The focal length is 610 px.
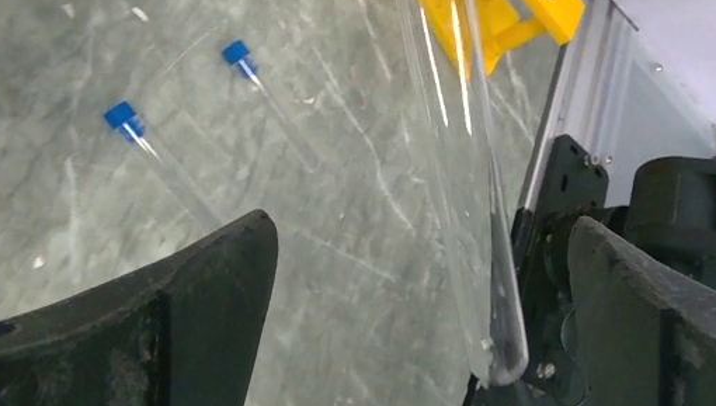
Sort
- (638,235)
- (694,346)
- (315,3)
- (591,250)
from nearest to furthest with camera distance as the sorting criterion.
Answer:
1. (694,346)
2. (591,250)
3. (638,235)
4. (315,3)

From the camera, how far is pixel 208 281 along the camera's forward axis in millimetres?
112

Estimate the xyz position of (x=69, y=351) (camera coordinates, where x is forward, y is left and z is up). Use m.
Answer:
(0.075, 0.032, -0.017)

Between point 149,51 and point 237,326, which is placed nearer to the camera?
point 237,326

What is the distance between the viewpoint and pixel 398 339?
1.221 feet

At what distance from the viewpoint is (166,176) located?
1.027 feet

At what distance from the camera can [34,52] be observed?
290mm

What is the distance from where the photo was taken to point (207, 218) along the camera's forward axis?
321 mm

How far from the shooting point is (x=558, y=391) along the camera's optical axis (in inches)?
16.82

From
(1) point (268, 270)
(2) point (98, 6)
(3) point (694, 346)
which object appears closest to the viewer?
(3) point (694, 346)

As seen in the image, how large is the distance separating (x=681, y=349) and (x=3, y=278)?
10.64 inches

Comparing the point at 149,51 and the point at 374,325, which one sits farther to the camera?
the point at 374,325

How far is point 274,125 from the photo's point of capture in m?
0.349

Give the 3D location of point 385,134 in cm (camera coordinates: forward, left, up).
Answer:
(39.2, -1.9, 4.5)

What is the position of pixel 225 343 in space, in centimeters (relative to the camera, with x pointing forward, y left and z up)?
(12.1, 2.4, -2.6)

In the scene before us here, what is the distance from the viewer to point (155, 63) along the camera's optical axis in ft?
1.043

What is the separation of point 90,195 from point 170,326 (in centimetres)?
21.7

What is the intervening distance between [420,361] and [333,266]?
8.3 cm

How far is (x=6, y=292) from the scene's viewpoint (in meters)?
0.271

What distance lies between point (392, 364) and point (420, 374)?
0.87 inches

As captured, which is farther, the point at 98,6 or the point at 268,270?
the point at 98,6

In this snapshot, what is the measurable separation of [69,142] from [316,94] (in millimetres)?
134

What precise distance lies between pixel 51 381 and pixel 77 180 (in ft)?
0.788
